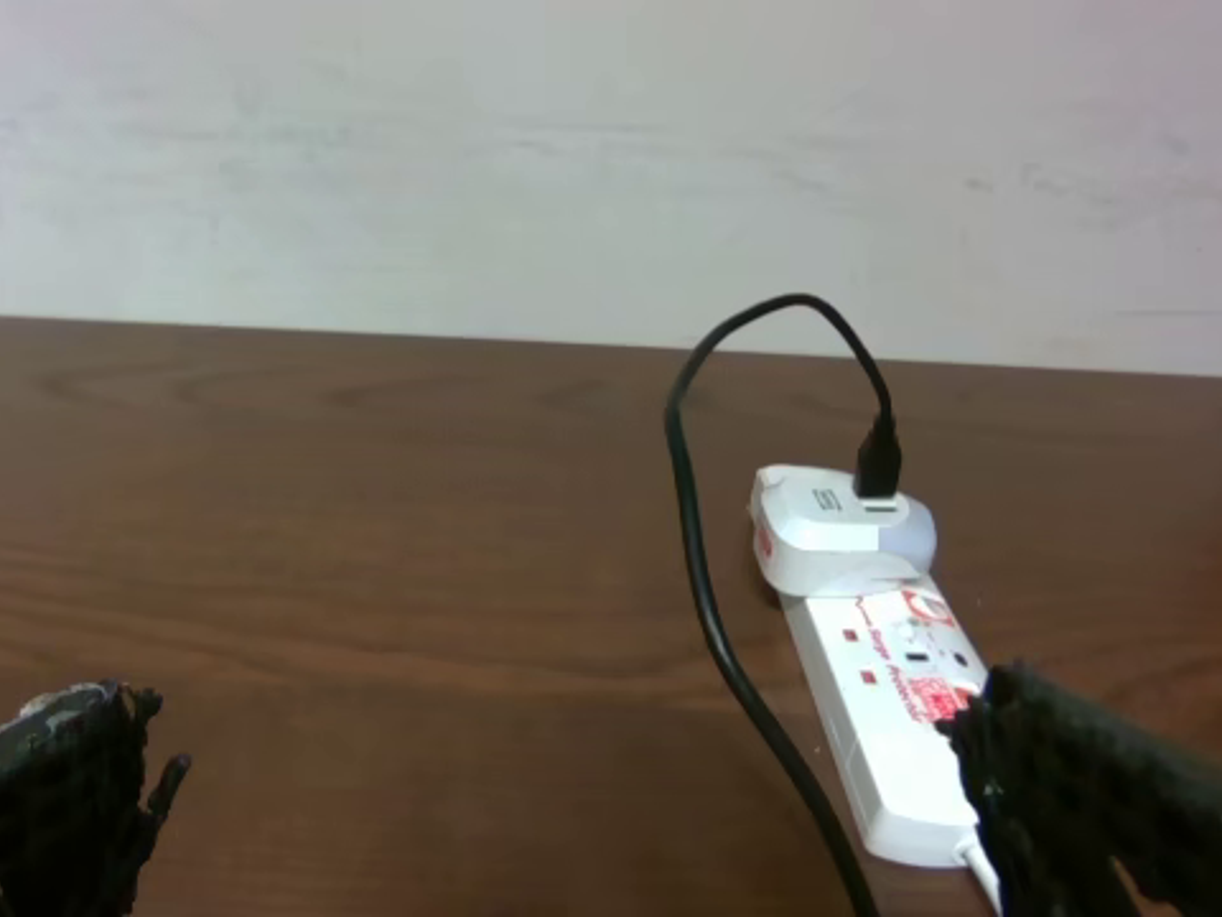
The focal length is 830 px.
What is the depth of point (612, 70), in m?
0.530
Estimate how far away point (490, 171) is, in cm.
56.5
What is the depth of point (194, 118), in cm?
55.0
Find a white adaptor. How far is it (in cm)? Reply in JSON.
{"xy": [841, 546], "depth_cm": 33.1}
